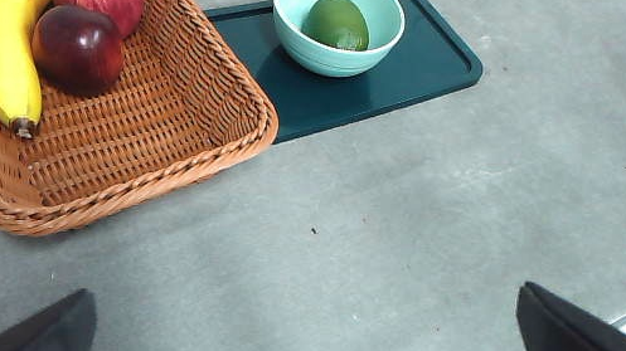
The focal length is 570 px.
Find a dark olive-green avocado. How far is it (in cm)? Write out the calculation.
Pixel: (334, 24)
Opposite edges: (310, 12), (368, 33)
Apparent size = √((368 − 310)² + (33 − 12)²) = 62 px
True size ≈ 5.8 cm
Depth = focal length × true size / apparent size = 570 × 5.8 / 62 = 53.3 cm
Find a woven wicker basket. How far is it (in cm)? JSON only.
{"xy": [187, 113], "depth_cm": 45.8}
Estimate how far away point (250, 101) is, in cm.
41.4
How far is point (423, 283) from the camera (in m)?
0.423
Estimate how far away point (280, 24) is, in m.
0.497
